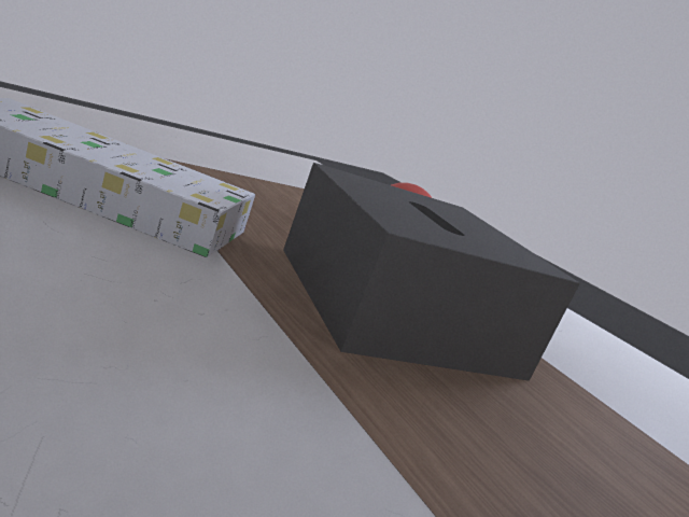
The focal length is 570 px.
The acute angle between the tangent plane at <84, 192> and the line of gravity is 0 degrees.
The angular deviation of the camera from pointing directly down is 73 degrees.
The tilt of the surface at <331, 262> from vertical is 0 degrees.
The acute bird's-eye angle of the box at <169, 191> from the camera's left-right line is 8 degrees.
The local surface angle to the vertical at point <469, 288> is 0 degrees.
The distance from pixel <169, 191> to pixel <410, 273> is 6.5 in.
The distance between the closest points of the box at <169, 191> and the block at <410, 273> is 1.4 in.
